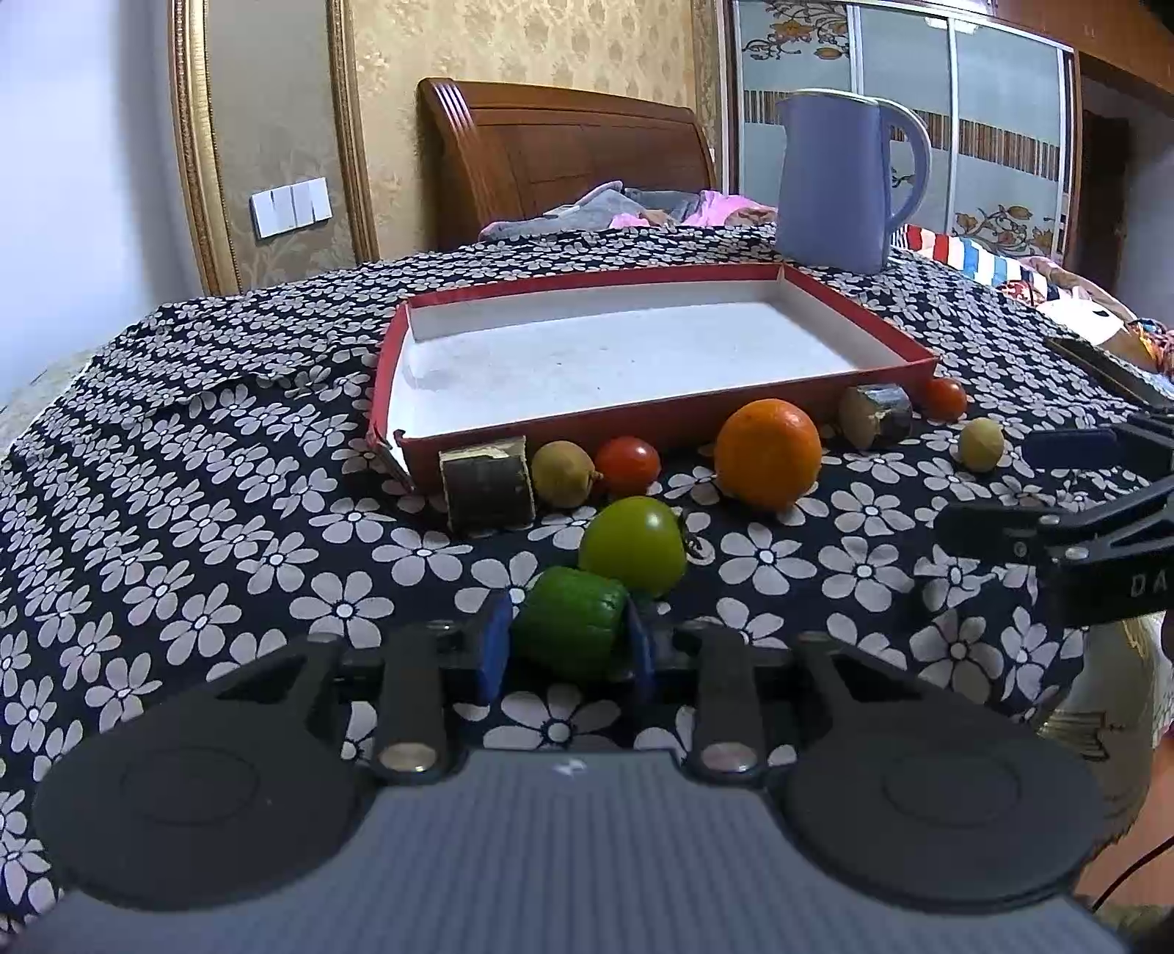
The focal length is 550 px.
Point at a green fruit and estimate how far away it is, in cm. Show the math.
Location: (633, 544)
Edge pixels: (590, 522), (686, 563)
Apparent size = √((686 − 590)² + (563 − 522)²) = 104 px
True size ≈ 3.3 cm
Distance from the camera = focal length × true size / apparent size = 550 × 3.3 / 104 = 17.5 cm
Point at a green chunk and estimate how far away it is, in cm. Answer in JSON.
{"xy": [569, 621], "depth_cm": 13.6}
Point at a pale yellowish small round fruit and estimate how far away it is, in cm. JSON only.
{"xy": [980, 445], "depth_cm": 21.5}
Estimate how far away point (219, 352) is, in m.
0.440
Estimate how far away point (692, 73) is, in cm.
226.3
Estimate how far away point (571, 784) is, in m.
0.057
